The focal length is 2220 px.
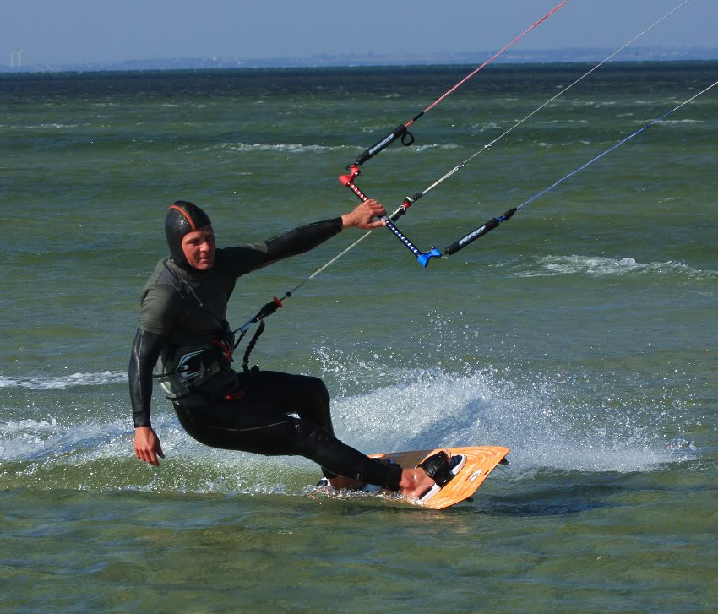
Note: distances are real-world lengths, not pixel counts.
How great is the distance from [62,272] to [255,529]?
61.6 ft

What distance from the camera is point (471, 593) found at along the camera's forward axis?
8434 mm

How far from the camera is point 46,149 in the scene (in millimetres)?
67768

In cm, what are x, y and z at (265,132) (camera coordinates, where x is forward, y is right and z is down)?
(7971, -335, -627)

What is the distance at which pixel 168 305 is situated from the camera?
9711 millimetres

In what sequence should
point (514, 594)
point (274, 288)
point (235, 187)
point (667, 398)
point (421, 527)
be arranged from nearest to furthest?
1. point (514, 594)
2. point (421, 527)
3. point (667, 398)
4. point (274, 288)
5. point (235, 187)

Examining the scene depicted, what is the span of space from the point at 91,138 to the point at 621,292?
174 ft

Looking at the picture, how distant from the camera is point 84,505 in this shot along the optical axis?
11.2 m

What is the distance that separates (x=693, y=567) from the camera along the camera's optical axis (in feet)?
28.9

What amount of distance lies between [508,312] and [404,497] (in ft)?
37.5

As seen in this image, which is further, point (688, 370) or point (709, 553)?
point (688, 370)

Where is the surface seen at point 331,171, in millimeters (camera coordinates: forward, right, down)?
(53416, -660, -3248)

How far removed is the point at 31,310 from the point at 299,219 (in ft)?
55.6

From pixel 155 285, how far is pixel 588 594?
8.53 feet

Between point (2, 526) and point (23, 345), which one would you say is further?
point (23, 345)

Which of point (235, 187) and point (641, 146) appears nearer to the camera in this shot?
point (235, 187)

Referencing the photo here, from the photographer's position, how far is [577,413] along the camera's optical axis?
14638 mm

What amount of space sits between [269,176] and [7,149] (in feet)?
61.1

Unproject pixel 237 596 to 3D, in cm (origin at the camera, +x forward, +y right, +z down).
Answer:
(840, -46, 110)

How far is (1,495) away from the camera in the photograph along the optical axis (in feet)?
38.2

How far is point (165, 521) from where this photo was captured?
34.7 feet

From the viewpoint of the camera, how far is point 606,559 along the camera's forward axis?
9044 millimetres

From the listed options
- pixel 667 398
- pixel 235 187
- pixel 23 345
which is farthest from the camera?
pixel 235 187
